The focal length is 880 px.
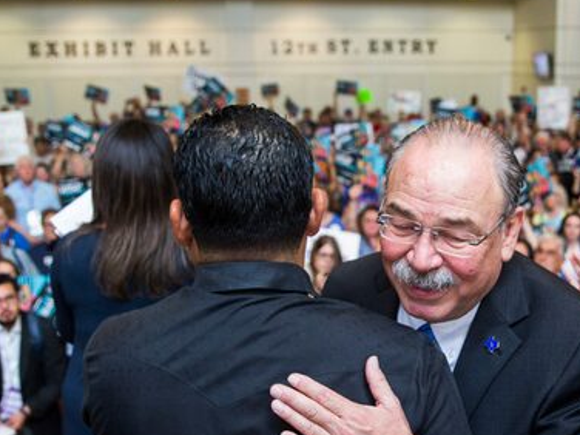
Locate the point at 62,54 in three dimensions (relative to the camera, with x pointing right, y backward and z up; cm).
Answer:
(-457, -1915, 327)

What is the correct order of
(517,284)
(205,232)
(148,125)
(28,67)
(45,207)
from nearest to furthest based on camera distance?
1. (205,232)
2. (517,284)
3. (148,125)
4. (45,207)
5. (28,67)

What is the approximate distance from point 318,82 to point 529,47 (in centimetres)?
464

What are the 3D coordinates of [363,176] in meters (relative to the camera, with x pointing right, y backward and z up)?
(0.64, -7.71, 0.35)

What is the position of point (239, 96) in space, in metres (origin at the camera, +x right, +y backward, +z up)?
(-0.86, -16.35, 2.15)

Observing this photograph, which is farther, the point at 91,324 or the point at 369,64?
the point at 369,64

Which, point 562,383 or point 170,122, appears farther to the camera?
point 170,122

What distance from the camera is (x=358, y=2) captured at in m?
19.3

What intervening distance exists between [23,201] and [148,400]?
28.8 feet

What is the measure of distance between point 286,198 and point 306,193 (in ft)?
0.15

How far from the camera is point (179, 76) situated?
19.2 m

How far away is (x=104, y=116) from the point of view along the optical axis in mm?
18744

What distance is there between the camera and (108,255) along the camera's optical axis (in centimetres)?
276

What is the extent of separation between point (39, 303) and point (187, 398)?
4.45 m

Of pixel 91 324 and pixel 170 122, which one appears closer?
pixel 91 324

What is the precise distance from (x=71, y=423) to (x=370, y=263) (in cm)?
138

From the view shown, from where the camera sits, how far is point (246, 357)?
1326mm

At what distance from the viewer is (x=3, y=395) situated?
4.65m

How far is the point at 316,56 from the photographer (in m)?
19.3

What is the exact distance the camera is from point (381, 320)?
1377 mm

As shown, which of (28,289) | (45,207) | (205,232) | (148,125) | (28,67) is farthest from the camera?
(28,67)

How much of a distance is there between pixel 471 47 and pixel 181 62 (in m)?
6.27

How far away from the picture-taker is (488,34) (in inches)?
771
